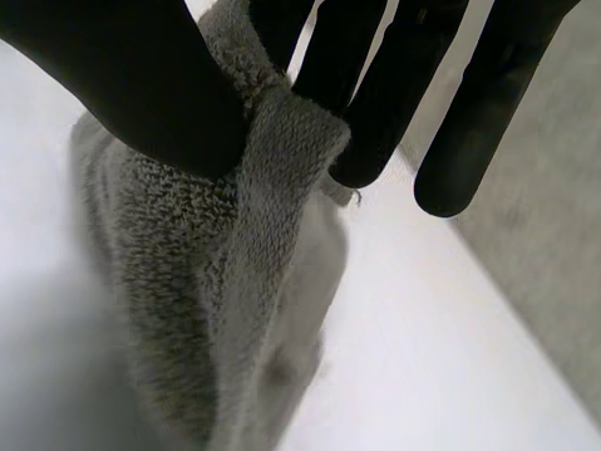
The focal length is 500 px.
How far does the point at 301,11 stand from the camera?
13.4cm

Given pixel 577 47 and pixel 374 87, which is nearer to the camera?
pixel 374 87

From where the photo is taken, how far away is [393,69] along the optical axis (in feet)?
0.435

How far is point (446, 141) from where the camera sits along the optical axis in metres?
0.123

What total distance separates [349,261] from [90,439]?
27.1cm

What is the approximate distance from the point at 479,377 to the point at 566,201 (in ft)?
0.907

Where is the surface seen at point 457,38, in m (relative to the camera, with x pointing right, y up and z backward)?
(0.218, 0.260, -0.675)

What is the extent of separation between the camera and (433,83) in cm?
70.2

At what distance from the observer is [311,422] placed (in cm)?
30.4

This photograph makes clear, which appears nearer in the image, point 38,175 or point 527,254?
point 38,175

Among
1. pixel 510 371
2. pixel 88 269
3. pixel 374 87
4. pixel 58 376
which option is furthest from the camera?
pixel 510 371

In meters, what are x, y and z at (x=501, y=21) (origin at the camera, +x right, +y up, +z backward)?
(0.048, 0.049, -0.117)

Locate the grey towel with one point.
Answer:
(221,280)

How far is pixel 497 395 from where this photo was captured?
19.27 inches

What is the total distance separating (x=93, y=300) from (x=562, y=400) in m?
0.578

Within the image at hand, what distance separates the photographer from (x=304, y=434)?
0.968 feet

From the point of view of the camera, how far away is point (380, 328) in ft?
1.357

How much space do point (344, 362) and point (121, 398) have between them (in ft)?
0.559
